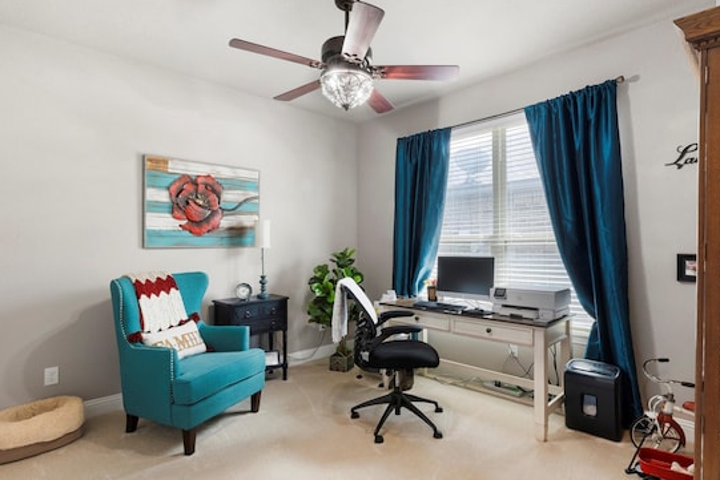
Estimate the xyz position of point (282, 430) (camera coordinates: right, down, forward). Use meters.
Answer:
(-0.51, 1.28, 2.64)

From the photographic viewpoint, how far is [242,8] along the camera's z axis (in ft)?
7.91

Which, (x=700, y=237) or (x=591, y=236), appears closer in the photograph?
(x=700, y=237)

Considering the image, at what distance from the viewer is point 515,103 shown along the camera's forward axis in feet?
10.6

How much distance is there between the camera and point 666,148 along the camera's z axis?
242 cm

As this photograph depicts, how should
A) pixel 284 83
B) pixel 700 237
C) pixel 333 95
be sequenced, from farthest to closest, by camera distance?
pixel 284 83 > pixel 333 95 > pixel 700 237

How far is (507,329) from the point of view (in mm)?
2622

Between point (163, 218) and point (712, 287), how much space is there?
348cm

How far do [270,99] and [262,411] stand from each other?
9.54 ft

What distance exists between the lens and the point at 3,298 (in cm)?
265

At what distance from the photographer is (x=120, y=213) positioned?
10.1 ft

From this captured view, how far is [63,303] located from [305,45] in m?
2.56

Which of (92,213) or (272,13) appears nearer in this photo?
(272,13)

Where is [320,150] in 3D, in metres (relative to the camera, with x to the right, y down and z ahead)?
(-0.44, -1.02, 4.36)

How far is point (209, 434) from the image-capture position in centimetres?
260

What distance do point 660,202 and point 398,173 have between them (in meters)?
2.31

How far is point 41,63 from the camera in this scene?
2.75 metres

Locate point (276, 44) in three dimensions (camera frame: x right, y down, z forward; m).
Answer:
(-0.61, -1.44, 2.83)

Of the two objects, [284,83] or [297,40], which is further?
[284,83]

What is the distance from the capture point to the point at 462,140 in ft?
12.2

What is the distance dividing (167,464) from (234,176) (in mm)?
2360

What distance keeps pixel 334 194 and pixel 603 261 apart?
2.83m

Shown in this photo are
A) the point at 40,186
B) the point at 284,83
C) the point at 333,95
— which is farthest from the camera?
the point at 284,83
